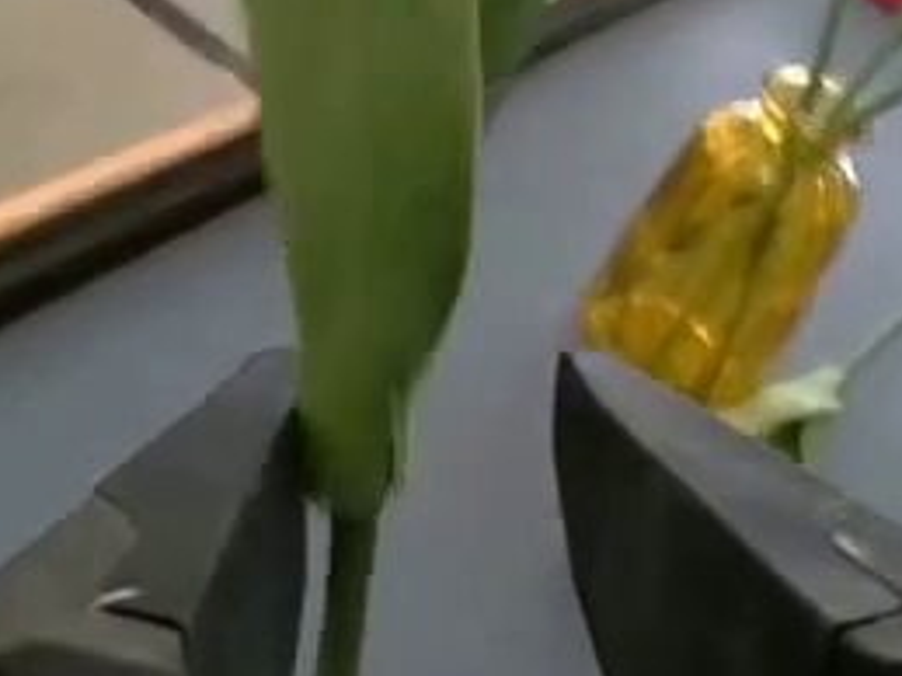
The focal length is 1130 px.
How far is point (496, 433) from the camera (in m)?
0.352
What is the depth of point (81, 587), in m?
0.062
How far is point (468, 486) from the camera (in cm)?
33.4
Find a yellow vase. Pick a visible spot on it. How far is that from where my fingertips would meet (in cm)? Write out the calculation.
Where the fingertips would meet: pixel (433, 406), depth ≈ 11.0 cm
Yellow vase: pixel (691, 308), depth ≈ 35.8 cm
Ahead = object depth - fingertip depth = 35.8 - 11.0 = 24.8 cm
Right of the fingertips ≈ 10.5 cm
Down from the fingertips ≈ 1.2 cm
Distance = √(ahead² + right² + down²) = √(24.8² + 10.5² + 1.2²) = 27.0 cm
